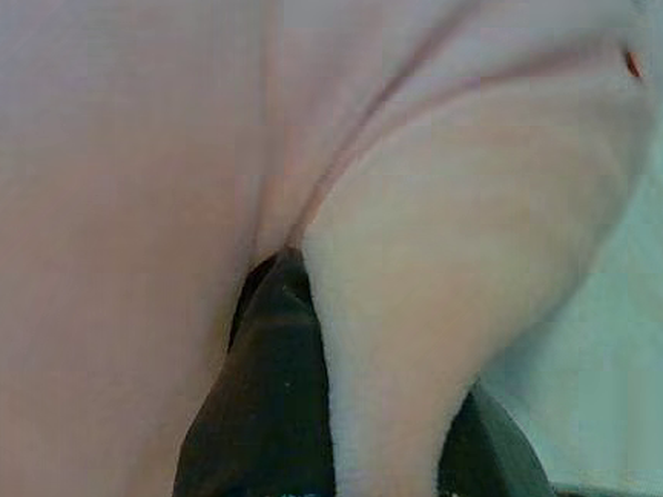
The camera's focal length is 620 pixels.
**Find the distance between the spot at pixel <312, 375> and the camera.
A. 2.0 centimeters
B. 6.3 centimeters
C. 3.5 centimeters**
B.

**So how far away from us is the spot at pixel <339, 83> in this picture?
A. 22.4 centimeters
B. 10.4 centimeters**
B.

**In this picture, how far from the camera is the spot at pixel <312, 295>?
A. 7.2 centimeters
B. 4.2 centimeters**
A.

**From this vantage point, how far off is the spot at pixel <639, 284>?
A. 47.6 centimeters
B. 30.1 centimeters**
B.

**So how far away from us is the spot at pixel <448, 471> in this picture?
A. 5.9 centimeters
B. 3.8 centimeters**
A.

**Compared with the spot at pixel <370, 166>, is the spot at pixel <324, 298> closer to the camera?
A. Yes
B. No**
A.

